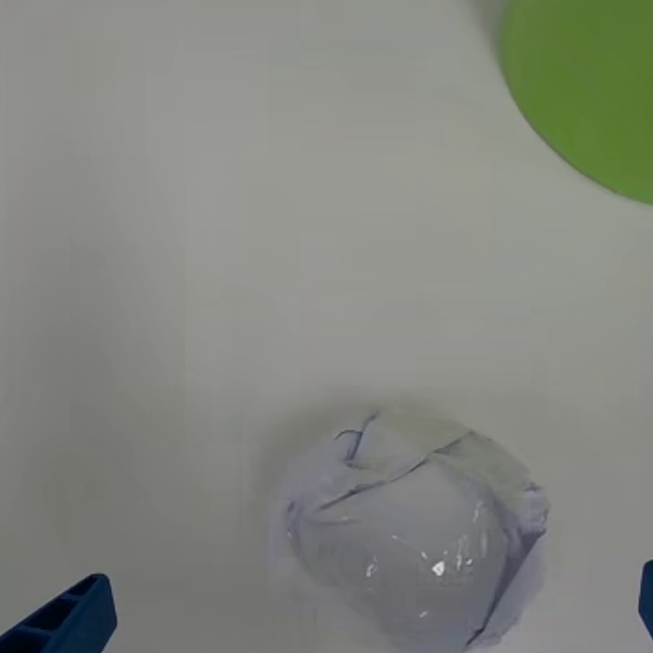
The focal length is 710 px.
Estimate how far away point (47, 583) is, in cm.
21.3
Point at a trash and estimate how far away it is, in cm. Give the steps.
Pixel: (436, 538)
Edges: (317, 446), (520, 611)
Apparent size = √((520 − 317)² + (611 − 446)²) = 262 px
Actual size ≈ 7.2 cm
Distance = focal length × actual size / apparent size = 710 × 7.2 / 262 = 19.5 cm
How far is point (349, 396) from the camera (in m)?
0.252
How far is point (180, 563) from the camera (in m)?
0.222
